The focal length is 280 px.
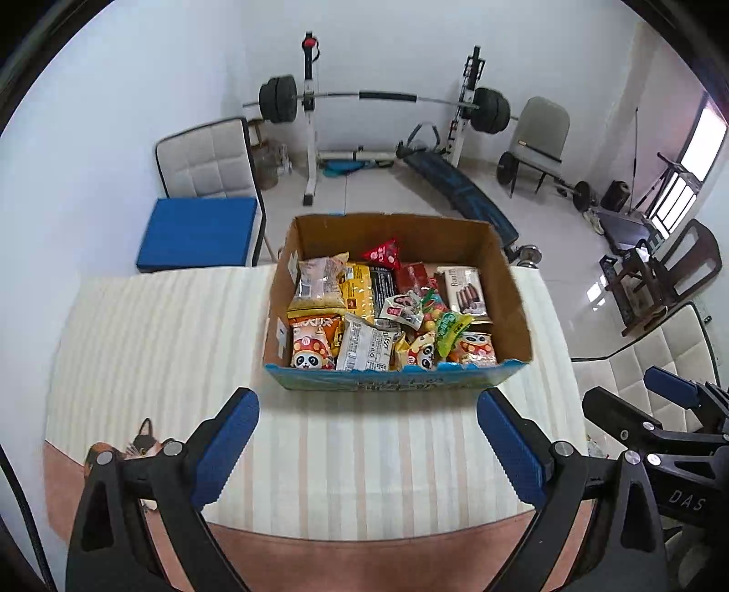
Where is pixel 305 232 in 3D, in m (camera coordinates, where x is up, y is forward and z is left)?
(0.127, 0.450, 0.102)

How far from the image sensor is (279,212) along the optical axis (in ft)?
5.48

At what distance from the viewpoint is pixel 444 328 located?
0.39m

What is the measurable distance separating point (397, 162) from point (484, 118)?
851mm

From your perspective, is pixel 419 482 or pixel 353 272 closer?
pixel 419 482

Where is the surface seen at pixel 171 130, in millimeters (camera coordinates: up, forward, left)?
(747, 783, 818)

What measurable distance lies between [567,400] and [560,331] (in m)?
0.14

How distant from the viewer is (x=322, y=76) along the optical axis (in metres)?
1.38

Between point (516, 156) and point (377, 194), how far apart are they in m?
1.07

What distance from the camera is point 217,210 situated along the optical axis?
863 mm

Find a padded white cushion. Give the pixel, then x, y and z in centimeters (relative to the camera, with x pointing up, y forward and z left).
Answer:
(205, 161), at (54.9, 82.1, 60.2)

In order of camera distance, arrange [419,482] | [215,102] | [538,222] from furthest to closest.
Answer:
[538,222], [215,102], [419,482]

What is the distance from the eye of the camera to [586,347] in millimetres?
1231

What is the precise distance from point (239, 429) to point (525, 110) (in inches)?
92.91

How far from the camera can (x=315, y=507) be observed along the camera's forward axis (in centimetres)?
30.6

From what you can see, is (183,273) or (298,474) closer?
(298,474)

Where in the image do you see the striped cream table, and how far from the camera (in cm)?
(346, 460), 34.5 cm

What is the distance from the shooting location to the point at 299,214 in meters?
1.67

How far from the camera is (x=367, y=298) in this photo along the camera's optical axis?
1.406 feet
